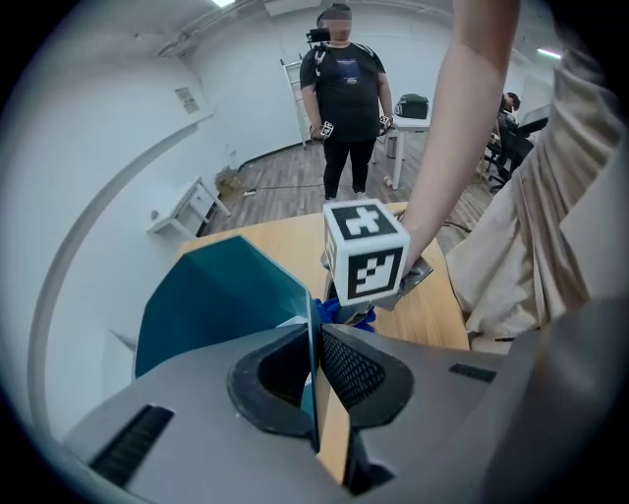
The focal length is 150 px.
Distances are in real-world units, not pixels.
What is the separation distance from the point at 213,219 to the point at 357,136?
2.476m

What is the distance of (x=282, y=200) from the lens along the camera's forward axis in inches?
79.51

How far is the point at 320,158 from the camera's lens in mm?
2498

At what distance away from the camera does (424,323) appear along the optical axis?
291 millimetres

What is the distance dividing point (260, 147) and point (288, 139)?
69.6 centimetres

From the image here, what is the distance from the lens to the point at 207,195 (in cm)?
229.1

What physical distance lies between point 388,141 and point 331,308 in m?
2.730

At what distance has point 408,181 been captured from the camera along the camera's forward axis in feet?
5.536

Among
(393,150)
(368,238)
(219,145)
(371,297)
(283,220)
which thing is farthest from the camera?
(219,145)

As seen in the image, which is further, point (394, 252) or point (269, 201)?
point (269, 201)

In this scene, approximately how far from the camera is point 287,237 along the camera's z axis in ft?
1.732

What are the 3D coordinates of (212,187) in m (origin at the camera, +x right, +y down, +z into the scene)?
(-2.032, -1.258, 2.451)

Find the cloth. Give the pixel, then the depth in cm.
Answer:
(327, 311), 23.1 cm

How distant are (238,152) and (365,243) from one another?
4.308 m

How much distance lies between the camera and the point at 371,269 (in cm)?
12.5

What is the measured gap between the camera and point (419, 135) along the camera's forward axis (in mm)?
2494

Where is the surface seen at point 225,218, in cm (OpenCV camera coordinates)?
(-146.1, -53.9, 215.6)

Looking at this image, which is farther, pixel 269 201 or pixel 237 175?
pixel 237 175
